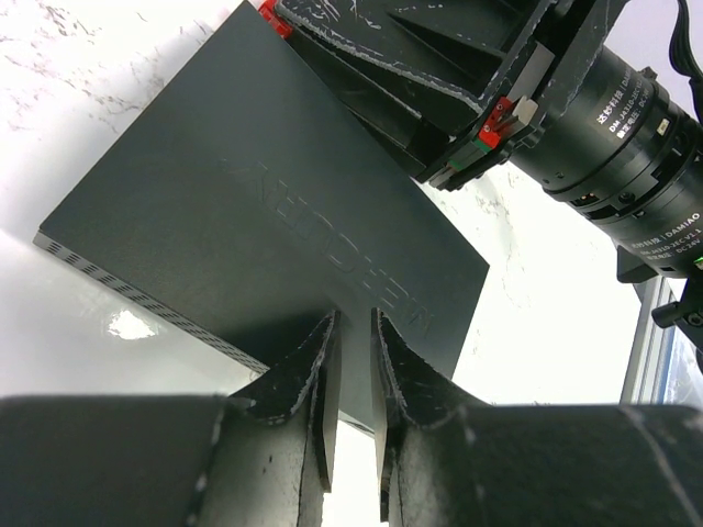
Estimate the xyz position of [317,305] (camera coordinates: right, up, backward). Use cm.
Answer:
(-1.4, -1.4, -15.0)

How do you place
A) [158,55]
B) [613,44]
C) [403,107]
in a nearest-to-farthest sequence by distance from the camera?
[158,55] < [403,107] < [613,44]

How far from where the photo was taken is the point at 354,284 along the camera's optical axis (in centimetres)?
16.1

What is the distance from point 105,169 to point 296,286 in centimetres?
6.4

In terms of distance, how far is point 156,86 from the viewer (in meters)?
0.145

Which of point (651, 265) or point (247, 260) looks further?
point (651, 265)

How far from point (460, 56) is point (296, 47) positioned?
6.5cm

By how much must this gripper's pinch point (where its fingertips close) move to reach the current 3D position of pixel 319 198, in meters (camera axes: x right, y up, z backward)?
(-0.012, 0.042, -0.004)

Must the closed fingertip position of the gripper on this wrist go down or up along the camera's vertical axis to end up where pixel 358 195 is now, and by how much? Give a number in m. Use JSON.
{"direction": "up", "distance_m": 0.045}

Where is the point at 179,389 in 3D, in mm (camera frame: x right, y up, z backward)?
(-59, -41, -142)

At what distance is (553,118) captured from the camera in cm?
14.3

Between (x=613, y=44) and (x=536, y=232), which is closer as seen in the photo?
(x=536, y=232)

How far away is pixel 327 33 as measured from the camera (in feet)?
0.480

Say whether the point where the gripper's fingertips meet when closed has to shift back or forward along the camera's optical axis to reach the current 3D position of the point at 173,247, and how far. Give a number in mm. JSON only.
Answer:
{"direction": "back", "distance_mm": 30}

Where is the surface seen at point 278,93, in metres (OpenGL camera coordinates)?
(-0.027, 0.058, -0.146)

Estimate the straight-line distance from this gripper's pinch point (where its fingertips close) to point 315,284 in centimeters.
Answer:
1.7

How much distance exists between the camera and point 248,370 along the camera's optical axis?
0.518 feet

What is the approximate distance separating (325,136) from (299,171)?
0.062 feet

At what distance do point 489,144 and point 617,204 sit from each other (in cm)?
6.9

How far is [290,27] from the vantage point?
159 mm

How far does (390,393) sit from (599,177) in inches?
5.56

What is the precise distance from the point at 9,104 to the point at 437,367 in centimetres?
17.3

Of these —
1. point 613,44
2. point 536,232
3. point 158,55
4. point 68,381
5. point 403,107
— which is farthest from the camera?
point 613,44

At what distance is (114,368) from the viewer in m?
0.130

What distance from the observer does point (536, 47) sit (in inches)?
5.94

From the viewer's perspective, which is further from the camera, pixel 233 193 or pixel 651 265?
pixel 651 265

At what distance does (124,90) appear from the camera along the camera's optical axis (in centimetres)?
13.8
